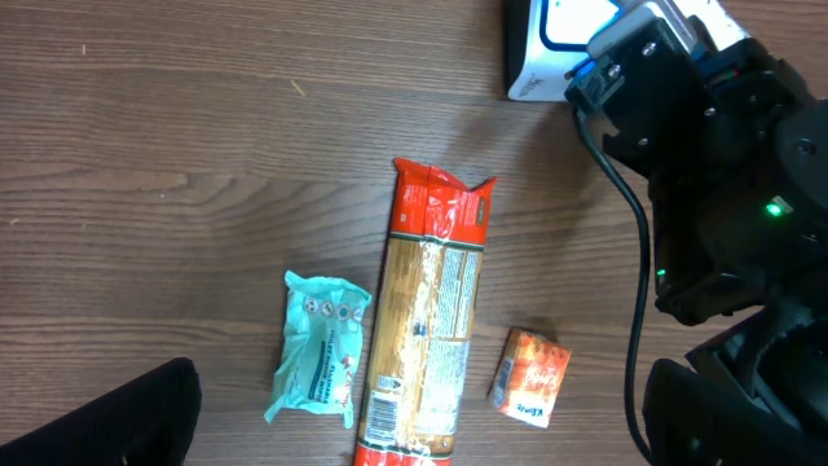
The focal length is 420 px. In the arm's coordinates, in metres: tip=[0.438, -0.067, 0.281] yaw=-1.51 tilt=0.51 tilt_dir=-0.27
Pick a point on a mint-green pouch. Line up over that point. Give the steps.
Mint-green pouch: at (315, 376)
Where the gripper would land: (358, 277)
Gap right in the picture ≈ -0.036 m
Gap up in the picture ≈ -0.077 m
Picture right, in the arm's axes = (cos(yaw), sin(yaw)) = (cos(-1.51), sin(-1.51)) = (0.061, -0.998)
Picture up, in the arm's axes = (-sin(yaw), cos(yaw)) = (0.998, 0.061)
Move = gap right * picture right + gap up * picture up = -0.036 * (0.061, -0.998) + (-0.077) * (0.998, 0.061) = (-0.079, 0.031) m
Target = tip + move = (0.438, -0.067) + (-0.079, 0.031) = (0.359, -0.036) m
Length of the move = sqrt((-0.079)^2 + 0.031^2) = 0.085 m
Lined up to begin with (within 0.02 m)? 0.085 >= 0.02, so no
